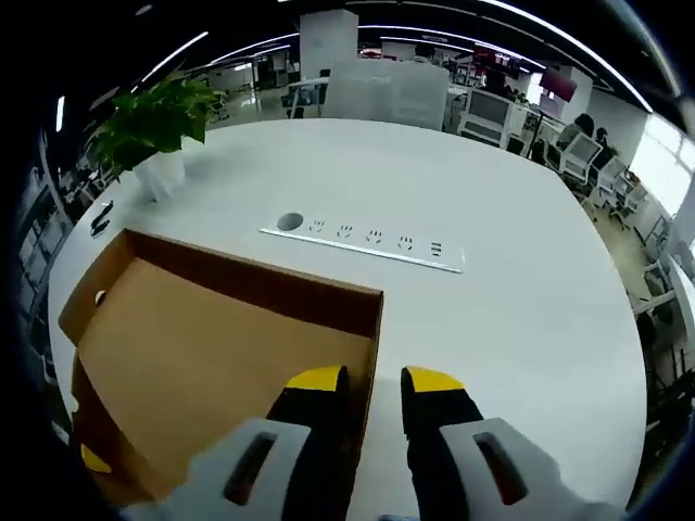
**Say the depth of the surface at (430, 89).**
24.5 inches.

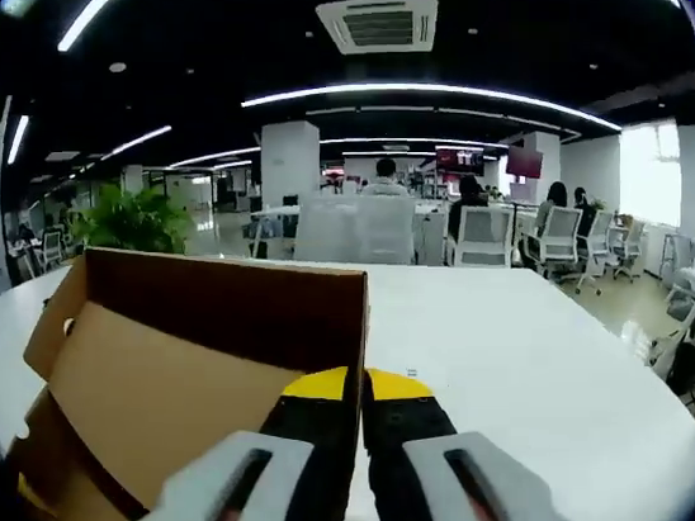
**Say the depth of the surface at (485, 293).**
26.0 inches.

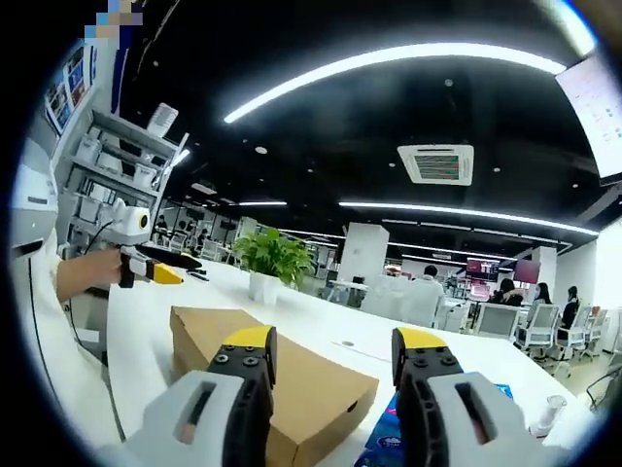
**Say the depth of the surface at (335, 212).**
203.5 inches.

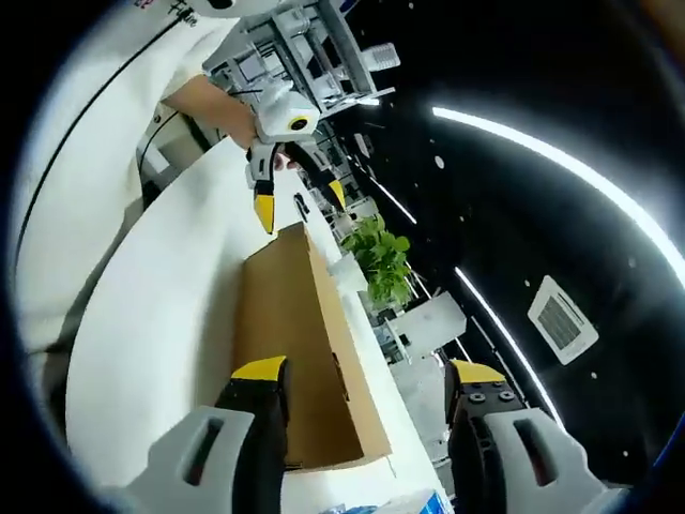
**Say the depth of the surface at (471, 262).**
145.8 inches.

